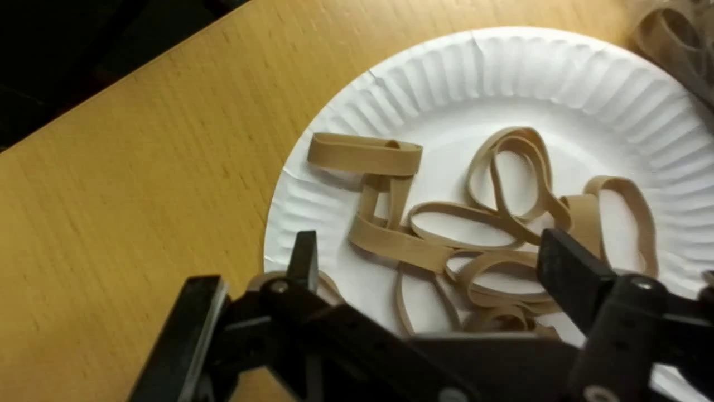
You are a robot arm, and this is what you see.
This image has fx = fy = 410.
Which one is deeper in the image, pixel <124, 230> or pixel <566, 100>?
pixel <124, 230>
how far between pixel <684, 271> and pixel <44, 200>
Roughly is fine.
34 cm
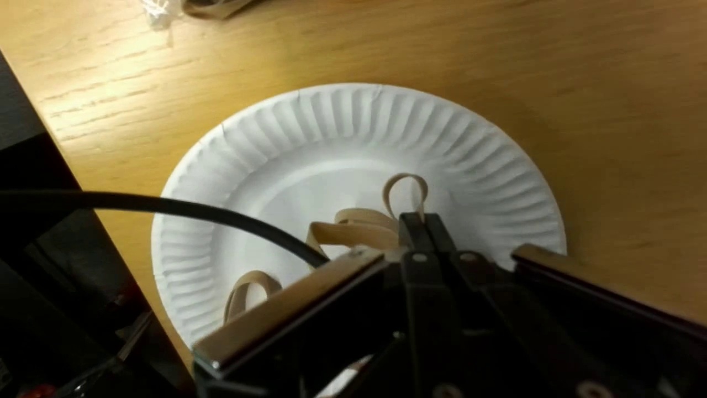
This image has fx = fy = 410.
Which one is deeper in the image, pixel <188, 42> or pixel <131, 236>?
pixel <131, 236>
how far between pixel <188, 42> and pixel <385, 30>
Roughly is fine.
9 cm
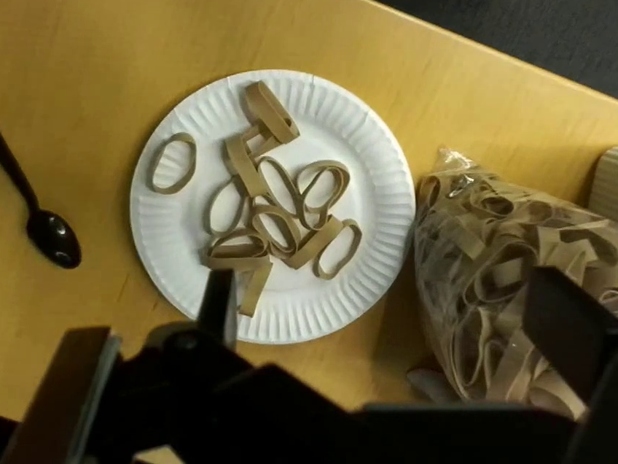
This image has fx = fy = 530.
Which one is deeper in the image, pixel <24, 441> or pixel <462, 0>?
pixel <462, 0>
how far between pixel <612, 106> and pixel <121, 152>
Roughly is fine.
38 cm
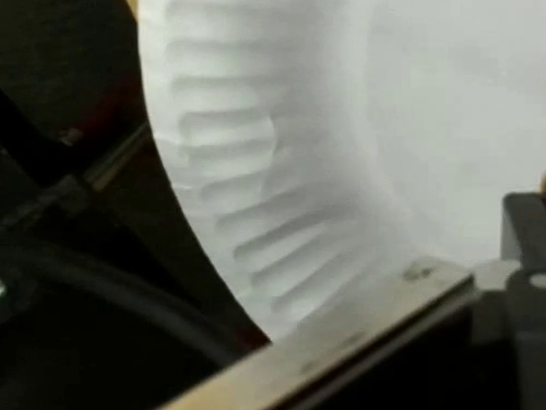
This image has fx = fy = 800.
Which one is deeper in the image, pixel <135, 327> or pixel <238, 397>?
pixel <135, 327>
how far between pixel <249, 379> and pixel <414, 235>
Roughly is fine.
10 cm
